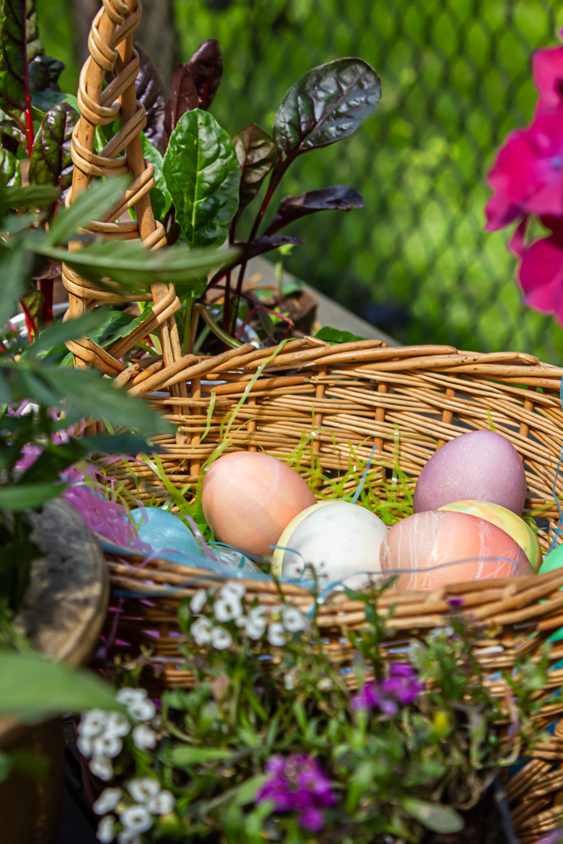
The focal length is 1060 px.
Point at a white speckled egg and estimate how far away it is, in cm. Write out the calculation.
Position in the image: (332, 544)
Edges: (274, 551), (384, 537)
Apparent size = √((384 − 274)² + (551 − 537)²) = 111 px
Actual size ≈ 4.4 cm
Depth = focal length × actual size ÷ apparent size = 1060 × 4.4 ÷ 111 = 42.0 cm
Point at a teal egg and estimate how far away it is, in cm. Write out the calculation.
Position in the image: (164, 532)
Edges: (131, 511), (202, 555)
Apparent size = √((202 − 131)² + (555 − 511)²) = 84 px
Actual size ≈ 3.5 cm
Depth = focal length × actual size ÷ apparent size = 1060 × 3.5 ÷ 84 = 44.2 cm
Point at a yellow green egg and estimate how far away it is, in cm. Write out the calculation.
Position in the image: (505, 525)
Edges: (452, 501), (541, 550)
Apparent size = √((541 − 452)² + (550 − 501)²) = 102 px
Actual size ≈ 4.1 cm
Depth = focal length × actual size ÷ apparent size = 1060 × 4.1 ÷ 102 = 42.6 cm
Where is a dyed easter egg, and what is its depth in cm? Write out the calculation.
Position in the image: (449, 547)
Edges: (381, 549), (523, 552)
Apparent size = √((523 − 381)² + (552 − 549)²) = 142 px
Actual size ≈ 5.3 cm
Depth = focal length × actual size ÷ apparent size = 1060 × 5.3 ÷ 142 = 39.6 cm
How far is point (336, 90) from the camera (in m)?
0.523
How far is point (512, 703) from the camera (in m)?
0.324
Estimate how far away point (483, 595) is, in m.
0.333
